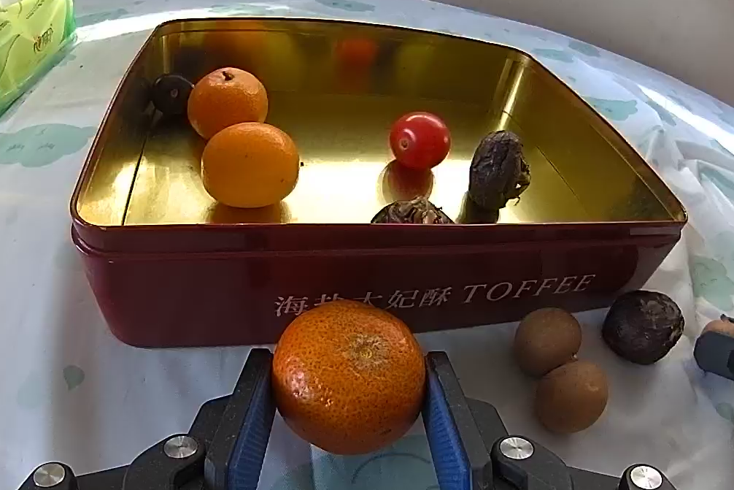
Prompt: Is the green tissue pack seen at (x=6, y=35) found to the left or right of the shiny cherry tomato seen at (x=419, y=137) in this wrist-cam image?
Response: left

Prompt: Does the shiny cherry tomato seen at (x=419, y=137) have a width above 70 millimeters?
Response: no

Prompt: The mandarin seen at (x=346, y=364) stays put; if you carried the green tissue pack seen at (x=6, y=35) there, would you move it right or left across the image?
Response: right

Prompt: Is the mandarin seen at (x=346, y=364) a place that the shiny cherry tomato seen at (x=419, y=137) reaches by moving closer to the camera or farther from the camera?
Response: closer

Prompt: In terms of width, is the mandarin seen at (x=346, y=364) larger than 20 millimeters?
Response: yes

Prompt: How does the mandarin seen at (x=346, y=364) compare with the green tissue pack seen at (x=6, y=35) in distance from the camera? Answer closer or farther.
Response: closer

